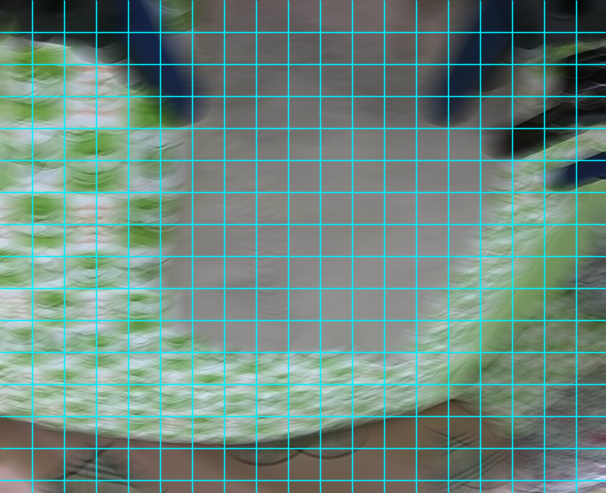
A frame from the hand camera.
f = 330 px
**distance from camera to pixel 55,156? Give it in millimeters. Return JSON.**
{"value_mm": 144}

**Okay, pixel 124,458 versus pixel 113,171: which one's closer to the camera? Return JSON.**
{"value": "pixel 113,171"}

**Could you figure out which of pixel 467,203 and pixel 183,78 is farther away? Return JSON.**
{"value": "pixel 467,203"}

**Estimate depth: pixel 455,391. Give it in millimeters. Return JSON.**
{"value_mm": 591}

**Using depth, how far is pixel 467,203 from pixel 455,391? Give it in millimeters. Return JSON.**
{"value_mm": 563}

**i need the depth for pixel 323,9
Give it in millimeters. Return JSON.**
{"value_mm": 116}

